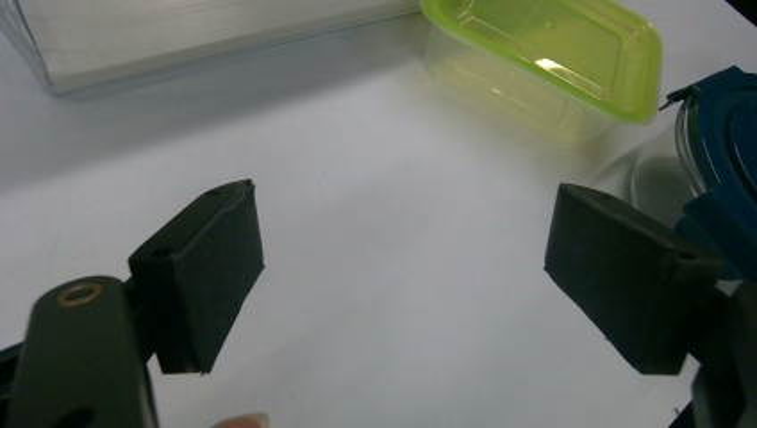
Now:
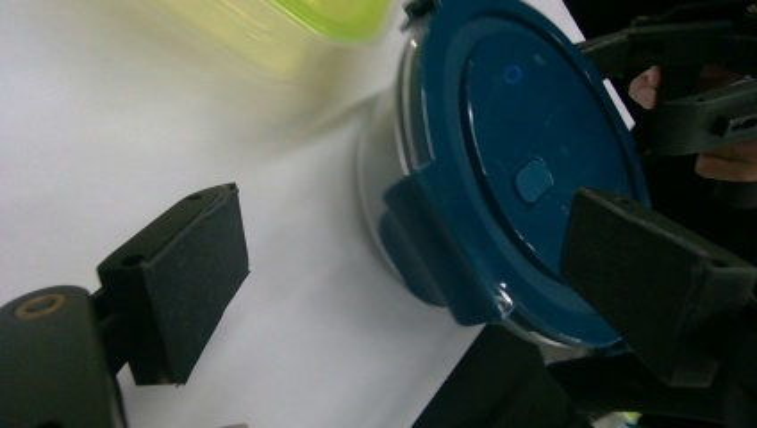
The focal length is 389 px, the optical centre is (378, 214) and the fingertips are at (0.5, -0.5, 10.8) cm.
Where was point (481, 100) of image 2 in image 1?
[745, 142]
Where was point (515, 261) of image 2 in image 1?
out of view
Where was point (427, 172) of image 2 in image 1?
[719, 190]
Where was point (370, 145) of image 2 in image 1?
[637, 184]
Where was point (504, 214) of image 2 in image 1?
out of view
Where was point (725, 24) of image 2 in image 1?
out of view
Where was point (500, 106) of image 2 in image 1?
out of view
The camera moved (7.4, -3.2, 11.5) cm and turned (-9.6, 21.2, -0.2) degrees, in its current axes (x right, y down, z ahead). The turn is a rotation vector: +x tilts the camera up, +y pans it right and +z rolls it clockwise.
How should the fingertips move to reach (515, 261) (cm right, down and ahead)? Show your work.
Match in image 1: out of view, so can't triangulate
Estimated depth ≈ 12.7 cm
Right of the camera = (x - centre x) × depth / focal length = (515 - 378) × 12.7 / 389 = 4.5 cm
Down from the camera = (y - centre y) × depth / focal length = (261 - 214) × 12.7 / 389 = 1.5 cm
From the fingertips = (right, down, depth) - fingertips = (4.5, 1.5, 12.7) - (0.5, -0.5, 10.8) = (4.0, 2.0, 1.9) cm
Between the fingers? no
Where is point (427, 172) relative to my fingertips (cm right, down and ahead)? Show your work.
Match in image 1: (719, 190)
Lens distortion: small
Corrected for the turn = (719, 190) rotated by (9.6, -21.2, 0.2) degrees = (524, 135)
Disparity in x = 524 - 427 = 97 px
Pixels from centre = 524 - 378 = 146 px
Depth = (focal length × move right - pixels from centre × move ahead) / disparity = (389 × 7.4 - 146 × 11.5) / 97 = (2878.6 - 1679) / 97 = 1199.6 / 97 = 12.4 cm
Right of the camera = (x - centre x) × depth / focal length = (427 - 378) × 12.4 / 389 = 1.6 cm
Down from the camera = (y - centre y) × depth / focal length = (172 - 214) × 12.4 / 389 = -1.3 cm
From the fingertips = (right, down, depth) - fingertips = (1.6, -1.3, 12.4) - (0.5, -0.5, 10.8) = (1.1, -0.8, 1.6) cm
Between the fingers? no
